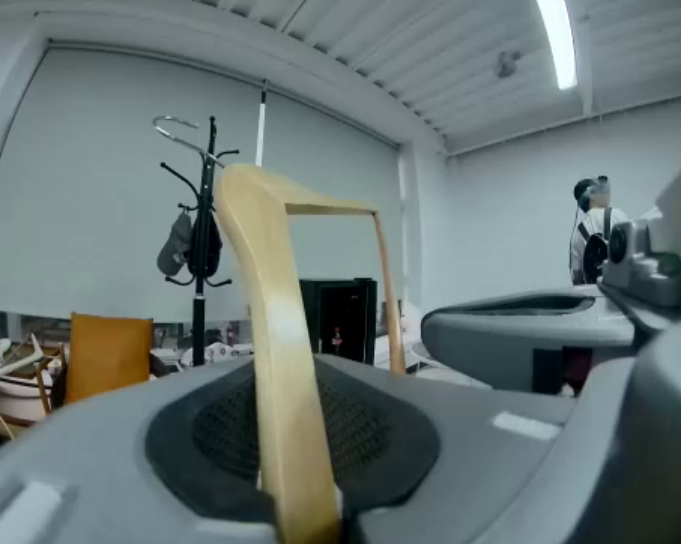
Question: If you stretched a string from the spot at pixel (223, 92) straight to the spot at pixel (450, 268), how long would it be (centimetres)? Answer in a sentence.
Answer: The estimated distance from the spot at pixel (450, 268) to the spot at pixel (223, 92) is 316.5 centimetres.

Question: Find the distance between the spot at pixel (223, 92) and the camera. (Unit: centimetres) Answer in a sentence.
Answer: The spot at pixel (223, 92) lies at roughly 119.1 centimetres from the camera.

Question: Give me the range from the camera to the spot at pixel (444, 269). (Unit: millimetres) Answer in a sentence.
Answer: From the lens, the spot at pixel (444, 269) is about 2876 millimetres away.

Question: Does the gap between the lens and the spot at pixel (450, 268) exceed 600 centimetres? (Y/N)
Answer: N

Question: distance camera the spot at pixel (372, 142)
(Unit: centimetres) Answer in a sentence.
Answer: Along the camera's viewing axis, the spot at pixel (372, 142) is 228.0 centimetres out.

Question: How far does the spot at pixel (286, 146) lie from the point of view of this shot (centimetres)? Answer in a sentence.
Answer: Relative to the camera, the spot at pixel (286, 146) sits at a depth of 157.2 centimetres.

